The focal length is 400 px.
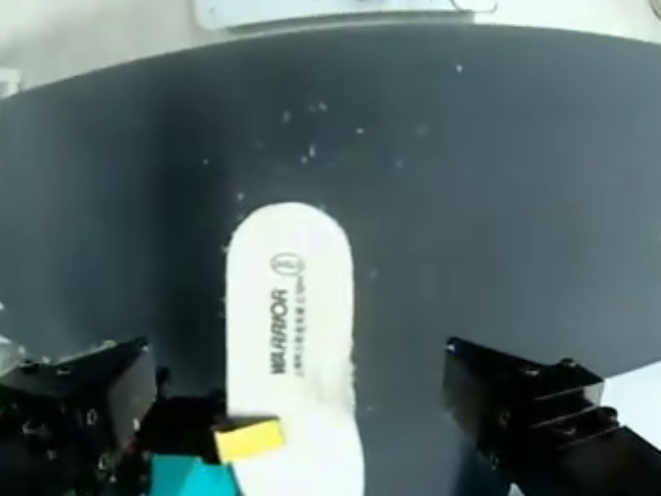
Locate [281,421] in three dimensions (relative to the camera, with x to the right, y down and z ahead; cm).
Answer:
(-2.7, 10.4, 22.3)

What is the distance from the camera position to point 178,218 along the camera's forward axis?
1.183 feet

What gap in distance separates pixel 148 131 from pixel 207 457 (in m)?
0.286

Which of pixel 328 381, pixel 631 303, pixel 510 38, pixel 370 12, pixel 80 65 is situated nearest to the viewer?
pixel 328 381

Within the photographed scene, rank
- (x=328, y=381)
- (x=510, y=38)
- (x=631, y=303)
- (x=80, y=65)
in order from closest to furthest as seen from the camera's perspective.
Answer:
(x=328, y=381)
(x=510, y=38)
(x=631, y=303)
(x=80, y=65)

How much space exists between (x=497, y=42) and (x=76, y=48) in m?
1.268

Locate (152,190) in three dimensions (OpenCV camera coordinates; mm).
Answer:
(-170, -53, 354)

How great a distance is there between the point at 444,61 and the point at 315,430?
29.6cm

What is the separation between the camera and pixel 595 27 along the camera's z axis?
0.862m

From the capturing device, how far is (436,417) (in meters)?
0.411

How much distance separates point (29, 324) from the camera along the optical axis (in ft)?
1.403

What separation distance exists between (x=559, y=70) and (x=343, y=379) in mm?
315

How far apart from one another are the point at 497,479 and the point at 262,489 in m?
0.371

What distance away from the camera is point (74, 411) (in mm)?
60

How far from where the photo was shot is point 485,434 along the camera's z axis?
0.080 meters

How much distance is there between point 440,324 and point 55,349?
477 mm

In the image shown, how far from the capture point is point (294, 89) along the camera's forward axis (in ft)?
1.044

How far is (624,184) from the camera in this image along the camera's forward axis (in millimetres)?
318

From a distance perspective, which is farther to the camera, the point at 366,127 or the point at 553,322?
the point at 553,322

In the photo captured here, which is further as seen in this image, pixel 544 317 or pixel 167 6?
pixel 167 6

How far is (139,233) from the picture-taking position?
0.370 metres

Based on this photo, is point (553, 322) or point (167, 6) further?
point (167, 6)

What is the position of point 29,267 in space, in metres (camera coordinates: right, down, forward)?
(-0.374, 0.035, 0.399)
